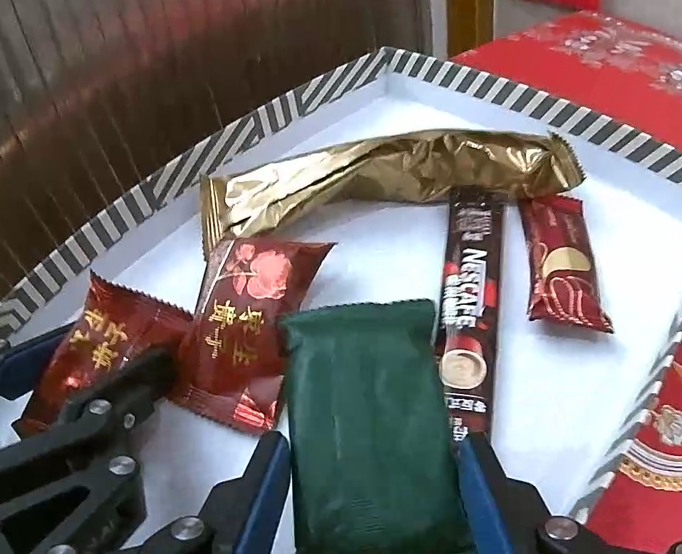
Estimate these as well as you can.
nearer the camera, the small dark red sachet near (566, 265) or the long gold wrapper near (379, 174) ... The small dark red sachet
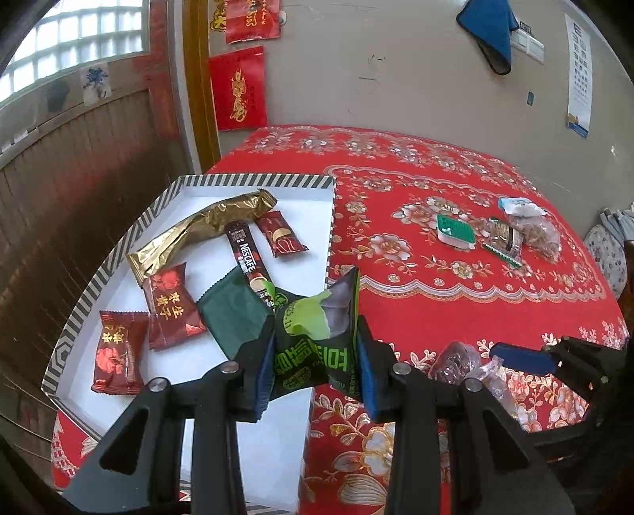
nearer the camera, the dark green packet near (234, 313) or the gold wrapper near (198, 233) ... The dark green packet
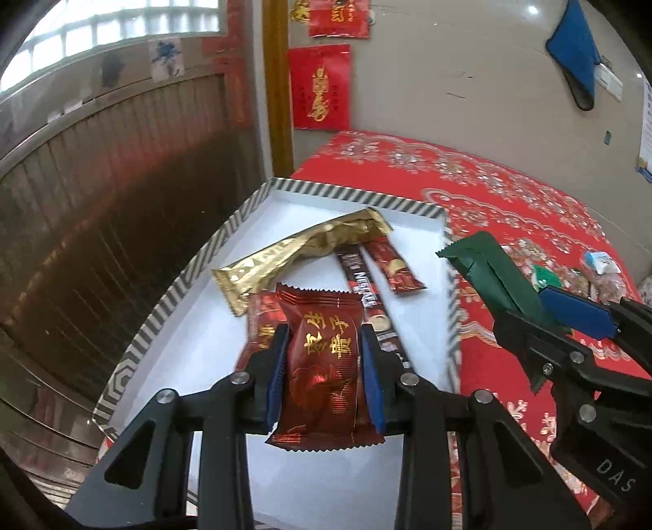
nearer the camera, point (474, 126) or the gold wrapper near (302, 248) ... The gold wrapper near (302, 248)
